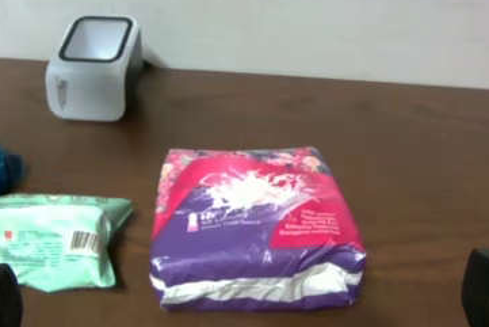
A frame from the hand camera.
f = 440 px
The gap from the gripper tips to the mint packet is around 25 centimeters.
